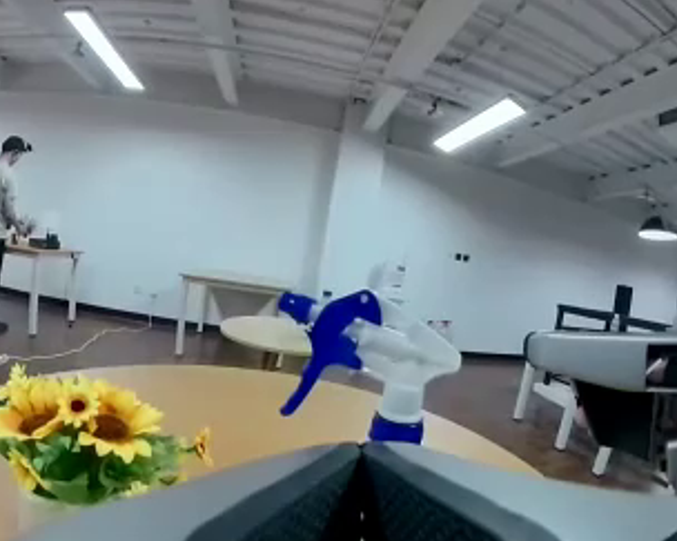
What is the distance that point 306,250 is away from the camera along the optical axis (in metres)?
4.113

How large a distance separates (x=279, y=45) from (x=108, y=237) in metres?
2.951

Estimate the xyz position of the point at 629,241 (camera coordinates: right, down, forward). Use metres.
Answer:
(5.142, -0.541, 4.746)

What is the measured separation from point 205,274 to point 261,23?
2490 millimetres

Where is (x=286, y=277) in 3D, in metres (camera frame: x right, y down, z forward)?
(-0.640, 0.081, 4.086)

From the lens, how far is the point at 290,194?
13.376 feet

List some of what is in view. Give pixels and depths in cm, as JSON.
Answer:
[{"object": "bottle", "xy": [388, 364], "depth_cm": 22.0}, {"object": "sunflowers", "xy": [81, 435], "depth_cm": 23.1}]

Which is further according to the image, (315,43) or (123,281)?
(123,281)

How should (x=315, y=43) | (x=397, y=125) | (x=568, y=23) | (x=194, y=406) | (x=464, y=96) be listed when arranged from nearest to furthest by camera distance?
(x=194, y=406)
(x=568, y=23)
(x=315, y=43)
(x=464, y=96)
(x=397, y=125)

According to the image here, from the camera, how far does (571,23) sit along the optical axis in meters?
1.975

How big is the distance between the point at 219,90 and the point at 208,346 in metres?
3.100

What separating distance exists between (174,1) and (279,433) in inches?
140.26

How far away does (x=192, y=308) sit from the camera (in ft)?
12.621

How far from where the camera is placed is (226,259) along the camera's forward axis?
3.964 metres

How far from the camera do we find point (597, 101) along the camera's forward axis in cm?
272.0

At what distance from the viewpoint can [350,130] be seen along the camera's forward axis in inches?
158.49

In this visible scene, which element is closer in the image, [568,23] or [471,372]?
[568,23]

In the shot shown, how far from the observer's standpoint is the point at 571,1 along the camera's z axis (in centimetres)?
175.6
